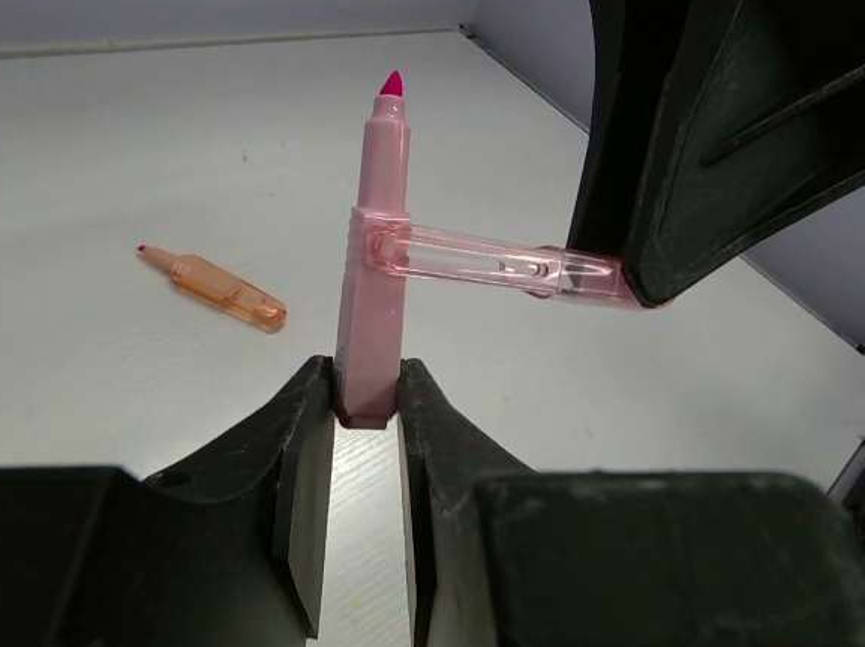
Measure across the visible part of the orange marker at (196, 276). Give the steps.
Physical size ≈ 11.7 cm
Endpoints: (138, 247), (283, 319)
Size in the image = sqrt((283 - 138)^2 + (319 - 247)^2) = 162 px
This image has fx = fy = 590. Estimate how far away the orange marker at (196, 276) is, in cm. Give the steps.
Depth = focal length * physical size / size in the image = 590 * 11.7 / 162 = 42.6 cm
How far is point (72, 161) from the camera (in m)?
0.46
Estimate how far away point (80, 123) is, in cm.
49.5
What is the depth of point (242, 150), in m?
0.53
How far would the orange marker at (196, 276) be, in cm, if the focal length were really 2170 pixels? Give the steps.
Depth = focal length * physical size / size in the image = 2170 * 11.7 / 162 = 156.7 cm
